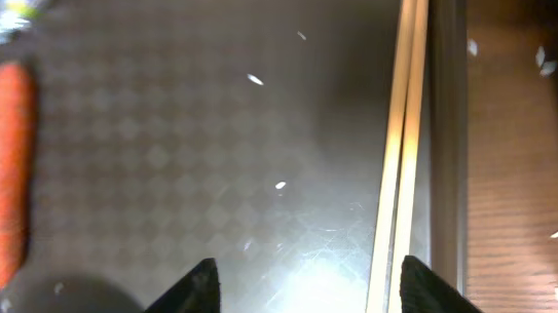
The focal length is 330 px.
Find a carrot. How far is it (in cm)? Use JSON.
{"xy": [11, 87], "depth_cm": 19.0}
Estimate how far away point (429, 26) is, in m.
0.172
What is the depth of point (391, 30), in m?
0.175
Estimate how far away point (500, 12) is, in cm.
16.9
